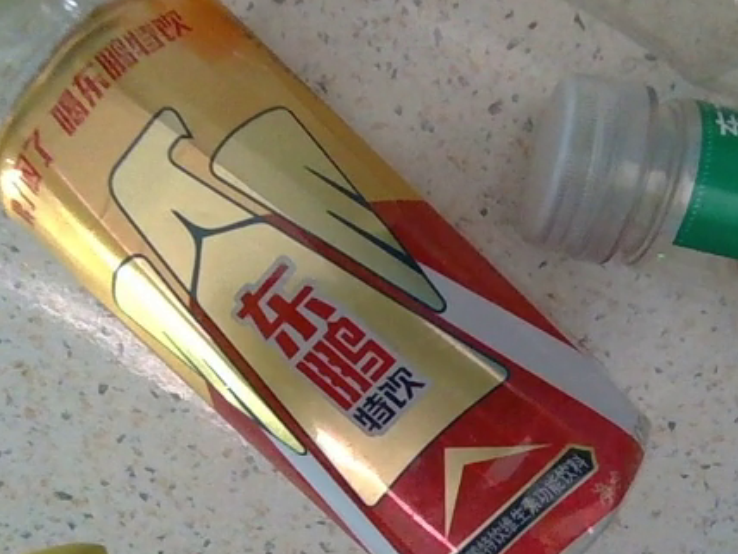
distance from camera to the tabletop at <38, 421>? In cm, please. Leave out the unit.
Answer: 20.7
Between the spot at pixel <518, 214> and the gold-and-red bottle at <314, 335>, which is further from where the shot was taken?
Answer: spot at pixel <518, 214>
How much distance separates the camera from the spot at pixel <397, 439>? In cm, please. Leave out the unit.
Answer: 12.9
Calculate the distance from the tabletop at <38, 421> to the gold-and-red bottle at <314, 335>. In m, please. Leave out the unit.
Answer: 0.122
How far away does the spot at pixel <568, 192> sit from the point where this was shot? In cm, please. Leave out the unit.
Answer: 13.7
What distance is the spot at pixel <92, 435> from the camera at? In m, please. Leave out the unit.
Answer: 0.206
